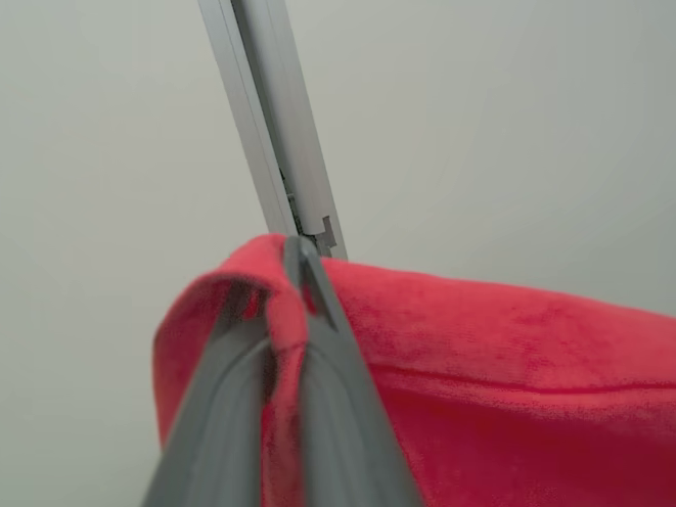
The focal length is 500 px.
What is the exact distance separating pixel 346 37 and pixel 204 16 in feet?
0.48

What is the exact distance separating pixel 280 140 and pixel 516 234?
0.36 meters

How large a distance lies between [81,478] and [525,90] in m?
0.65

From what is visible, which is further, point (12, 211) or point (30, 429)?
point (30, 429)

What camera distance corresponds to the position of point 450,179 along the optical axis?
1.916 ft

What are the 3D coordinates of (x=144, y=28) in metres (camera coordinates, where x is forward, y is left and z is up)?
(0.382, 0.159, 0.187)

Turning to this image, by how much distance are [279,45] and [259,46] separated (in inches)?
0.78

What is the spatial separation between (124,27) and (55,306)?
0.782 ft

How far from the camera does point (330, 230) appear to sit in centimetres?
52.0

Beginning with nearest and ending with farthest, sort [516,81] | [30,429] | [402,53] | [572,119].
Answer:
[30,429], [402,53], [516,81], [572,119]

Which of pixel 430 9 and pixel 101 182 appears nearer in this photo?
pixel 101 182

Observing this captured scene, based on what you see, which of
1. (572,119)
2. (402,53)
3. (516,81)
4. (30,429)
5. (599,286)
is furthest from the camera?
(599,286)

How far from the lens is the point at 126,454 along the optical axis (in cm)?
44.1

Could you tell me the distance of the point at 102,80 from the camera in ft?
1.23

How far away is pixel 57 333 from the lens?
39.2 cm

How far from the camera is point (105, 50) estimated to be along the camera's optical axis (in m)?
0.37

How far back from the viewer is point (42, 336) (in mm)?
386

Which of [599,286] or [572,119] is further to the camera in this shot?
[599,286]

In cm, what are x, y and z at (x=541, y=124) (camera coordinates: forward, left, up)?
(63.8, -26.1, 16.8)

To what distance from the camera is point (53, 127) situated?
0.36 meters

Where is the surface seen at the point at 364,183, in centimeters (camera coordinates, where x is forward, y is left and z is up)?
(52.7, -2.9, 7.8)

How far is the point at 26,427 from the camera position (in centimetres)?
39.2

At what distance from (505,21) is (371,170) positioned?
246 mm
